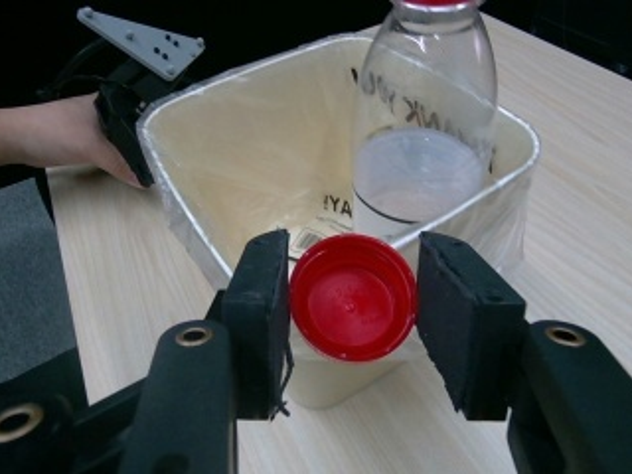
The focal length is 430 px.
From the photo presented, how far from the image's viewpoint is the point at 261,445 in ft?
0.833

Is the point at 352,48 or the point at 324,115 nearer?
the point at 352,48

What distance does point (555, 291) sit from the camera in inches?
12.00

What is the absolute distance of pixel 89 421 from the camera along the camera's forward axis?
2.44 inches

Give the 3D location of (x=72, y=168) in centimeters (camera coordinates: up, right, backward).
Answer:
(7.0, -25.2, -44.2)

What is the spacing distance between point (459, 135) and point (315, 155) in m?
0.165

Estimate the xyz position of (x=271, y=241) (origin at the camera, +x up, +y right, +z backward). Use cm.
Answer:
(-0.1, -1.0, -9.7)

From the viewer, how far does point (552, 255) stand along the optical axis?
0.325 metres

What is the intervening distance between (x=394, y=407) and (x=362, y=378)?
1.17 inches

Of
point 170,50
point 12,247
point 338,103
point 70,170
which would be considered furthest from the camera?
point 12,247

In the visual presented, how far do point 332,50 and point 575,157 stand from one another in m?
0.262

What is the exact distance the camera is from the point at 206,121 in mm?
258

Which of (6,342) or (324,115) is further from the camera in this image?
(6,342)

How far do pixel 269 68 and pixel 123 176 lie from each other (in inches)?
7.22

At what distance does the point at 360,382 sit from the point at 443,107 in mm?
168

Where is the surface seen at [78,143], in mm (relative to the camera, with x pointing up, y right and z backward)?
(78, -198, -356)

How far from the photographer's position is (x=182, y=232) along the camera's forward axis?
0.621 ft

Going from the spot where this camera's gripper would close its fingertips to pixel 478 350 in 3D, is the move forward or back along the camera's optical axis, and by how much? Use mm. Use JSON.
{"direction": "back", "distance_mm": 38}

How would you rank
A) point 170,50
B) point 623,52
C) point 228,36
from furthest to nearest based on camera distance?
1. point 623,52
2. point 228,36
3. point 170,50

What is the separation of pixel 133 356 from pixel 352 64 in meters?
0.249

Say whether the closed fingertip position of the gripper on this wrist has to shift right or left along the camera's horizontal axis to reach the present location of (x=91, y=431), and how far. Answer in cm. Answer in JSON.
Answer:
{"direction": "left", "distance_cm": 4.2}

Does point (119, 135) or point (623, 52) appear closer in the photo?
point (119, 135)

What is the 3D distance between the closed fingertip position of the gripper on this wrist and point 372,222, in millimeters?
90

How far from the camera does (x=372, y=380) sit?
0.265m

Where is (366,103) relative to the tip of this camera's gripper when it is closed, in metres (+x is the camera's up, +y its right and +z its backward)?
(0.061, 0.011, -0.062)

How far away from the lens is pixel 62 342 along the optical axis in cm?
102.0

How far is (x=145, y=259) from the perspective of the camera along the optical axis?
355 millimetres
